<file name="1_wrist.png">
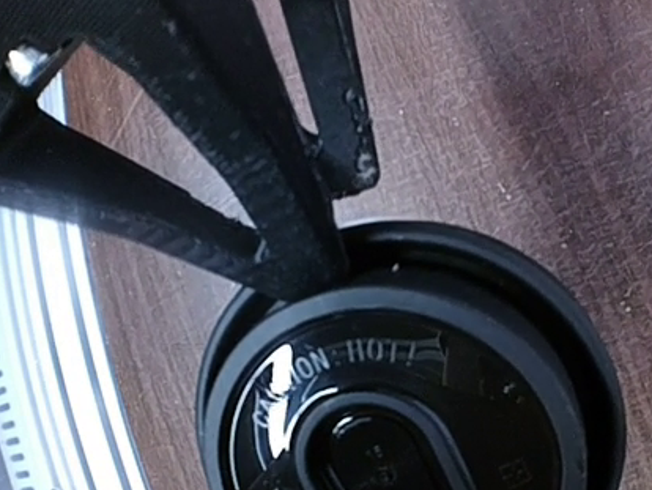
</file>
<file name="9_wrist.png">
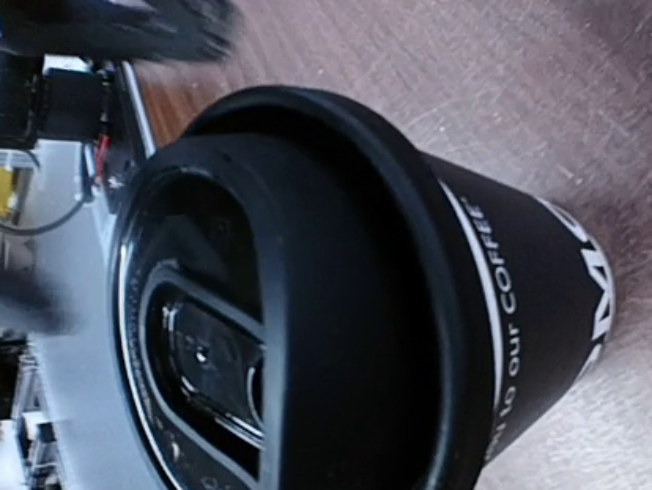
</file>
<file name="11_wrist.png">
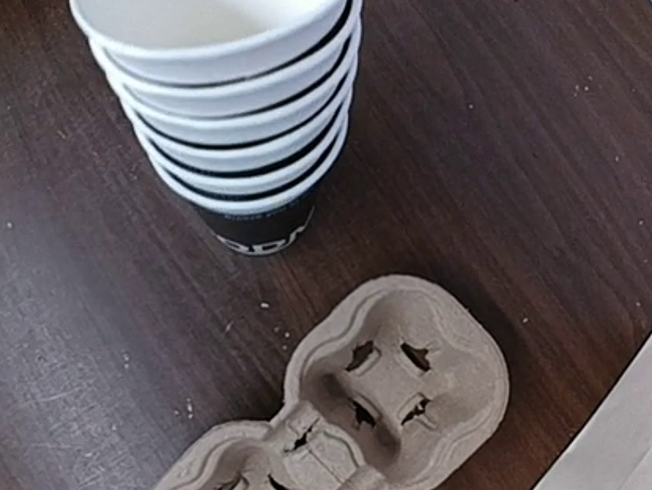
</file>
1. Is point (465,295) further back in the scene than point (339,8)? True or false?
true
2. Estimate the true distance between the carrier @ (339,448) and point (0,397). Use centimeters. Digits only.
22.1
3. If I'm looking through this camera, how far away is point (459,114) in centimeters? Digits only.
34.9
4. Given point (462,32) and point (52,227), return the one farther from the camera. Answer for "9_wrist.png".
point (52,227)
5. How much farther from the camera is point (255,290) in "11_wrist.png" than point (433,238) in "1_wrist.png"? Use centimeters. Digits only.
22.2
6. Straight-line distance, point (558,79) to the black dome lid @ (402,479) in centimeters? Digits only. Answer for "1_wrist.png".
17.6
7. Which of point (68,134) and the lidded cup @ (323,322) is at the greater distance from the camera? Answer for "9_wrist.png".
point (68,134)
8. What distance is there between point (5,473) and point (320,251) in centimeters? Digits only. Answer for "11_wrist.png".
25.2
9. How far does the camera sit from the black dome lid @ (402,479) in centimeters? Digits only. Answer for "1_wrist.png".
8.6
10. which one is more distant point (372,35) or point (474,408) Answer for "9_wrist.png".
point (372,35)
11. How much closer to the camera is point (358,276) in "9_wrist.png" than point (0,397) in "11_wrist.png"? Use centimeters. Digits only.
22.8
